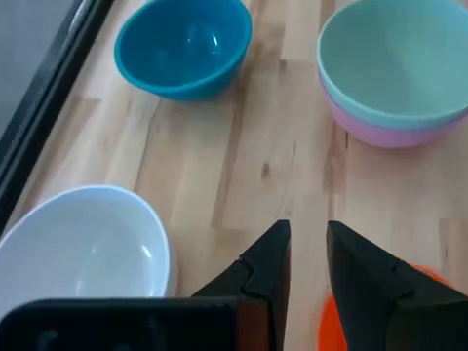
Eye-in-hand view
(1) Is the mint bowl at pixel column 409, row 58 still farther away than 6 inches along the line the tool tip is pointing?
A: Yes
B: No
Solution: A: Yes
(2) how far r the fingers from the pink bowl at pixel column 404, row 132
A: 2.5 inches
B: 7.1 inches
C: 4.2 inches
Solution: B: 7.1 inches
(3) How far do I shift left or right to line up with the mint bowl at pixel column 409, row 58?
A: right by 4.8 inches
B: left by 4.8 inches
Solution: A: right by 4.8 inches
(4) Compute the up-down displacement of the mint bowl at pixel column 409, row 58 from the gripper's pointing axis in the tool frame.
A: up by 2.4 inches
B: down by 2.4 inches
Solution: A: up by 2.4 inches
